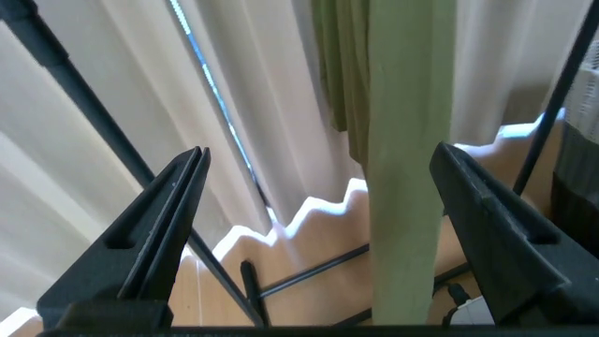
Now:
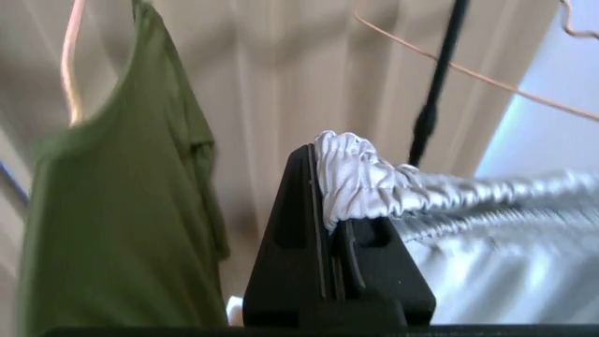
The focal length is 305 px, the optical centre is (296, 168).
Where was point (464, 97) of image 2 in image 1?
out of view
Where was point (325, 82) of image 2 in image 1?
out of view
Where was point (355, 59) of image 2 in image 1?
out of view
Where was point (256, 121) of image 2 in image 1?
out of view
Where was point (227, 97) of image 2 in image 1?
out of view
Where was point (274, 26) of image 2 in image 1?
out of view
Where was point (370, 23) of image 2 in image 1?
out of view
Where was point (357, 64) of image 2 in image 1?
out of view
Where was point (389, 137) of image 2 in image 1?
out of view
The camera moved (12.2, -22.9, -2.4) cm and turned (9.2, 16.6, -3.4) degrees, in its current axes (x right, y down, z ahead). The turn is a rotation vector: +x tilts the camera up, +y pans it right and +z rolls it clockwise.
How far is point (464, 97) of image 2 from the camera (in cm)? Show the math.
Match in image 1: out of view, so can't triangulate
Depth: about 90.5 cm
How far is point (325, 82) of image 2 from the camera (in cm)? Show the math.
Match in image 1: out of view, so can't triangulate
Depth: about 64.2 cm
